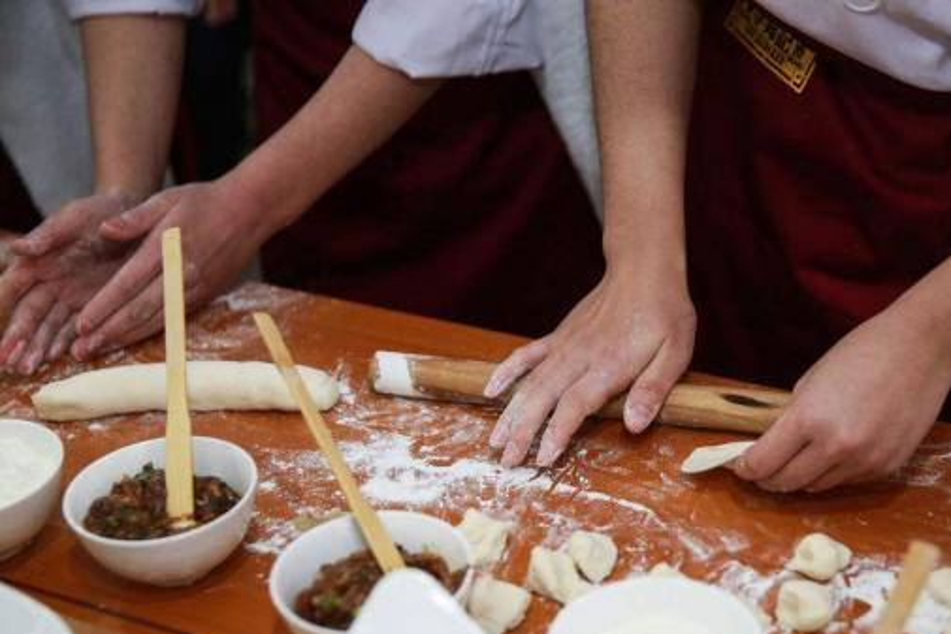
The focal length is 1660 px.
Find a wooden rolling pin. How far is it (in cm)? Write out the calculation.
Pixel: (477, 379)
Endpoints: (371, 371), (778, 412)
Size in the image = sqrt((778 - 371)^2 + (412 - 371)^2) = 409 px
Physical size ≈ 27.3 cm
Depth = focal length * physical size / size in the image = 1660 * 27.3 / 409 = 110.8 cm
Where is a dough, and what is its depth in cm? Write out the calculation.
Pixel: (200, 388)
Endpoints: (34, 396), (336, 384)
Size in the image = sqrt((336 - 34)^2 + (396 - 384)^2) = 302 px
Physical size ≈ 20.5 cm
Depth = focal length * physical size / size in the image = 1660 * 20.5 / 302 = 112.7 cm
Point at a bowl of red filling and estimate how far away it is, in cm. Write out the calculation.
Pixel: (354, 572)
Endpoints: (274, 604), (460, 535)
Size in the image = sqrt((460 - 274)^2 + (604 - 535)^2) = 198 px
Physical size ≈ 11.1 cm
Depth = focal length * physical size / size in the image = 1660 * 11.1 / 198 = 93.1 cm
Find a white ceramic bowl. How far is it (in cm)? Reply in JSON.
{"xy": [673, 604], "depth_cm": 90.5}
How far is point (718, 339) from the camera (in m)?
1.392
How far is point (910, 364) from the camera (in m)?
1.017
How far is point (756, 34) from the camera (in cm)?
120.2
